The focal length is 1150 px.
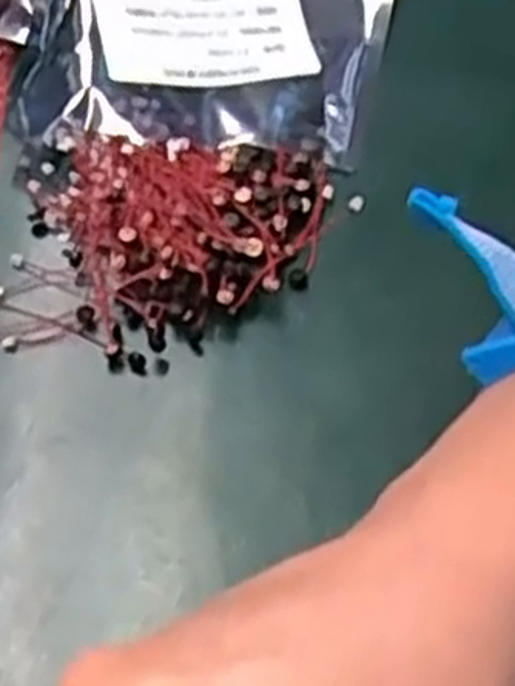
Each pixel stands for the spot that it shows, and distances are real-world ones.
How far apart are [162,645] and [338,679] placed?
25mm

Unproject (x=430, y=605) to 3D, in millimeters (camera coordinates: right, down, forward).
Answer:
(24, 36, 159)

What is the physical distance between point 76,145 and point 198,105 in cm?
3.6

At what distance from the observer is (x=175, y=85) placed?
0.31m

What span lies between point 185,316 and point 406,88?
0.10 meters

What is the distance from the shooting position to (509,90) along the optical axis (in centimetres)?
32.5

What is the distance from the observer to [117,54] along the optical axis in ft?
1.02

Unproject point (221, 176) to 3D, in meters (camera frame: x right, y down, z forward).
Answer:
(-0.009, -0.042, 0.293)

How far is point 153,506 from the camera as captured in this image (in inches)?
10.31

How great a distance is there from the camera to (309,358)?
0.926ft

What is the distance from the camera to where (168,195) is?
11.52 inches

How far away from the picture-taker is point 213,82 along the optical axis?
12.46 inches

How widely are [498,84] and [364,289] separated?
0.08m

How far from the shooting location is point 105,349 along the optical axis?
28.1 cm

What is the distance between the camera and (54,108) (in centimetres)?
30.5

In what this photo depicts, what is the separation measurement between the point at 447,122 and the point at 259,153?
5.8cm

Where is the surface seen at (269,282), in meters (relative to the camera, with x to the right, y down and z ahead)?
(0.003, -0.015, 0.281)
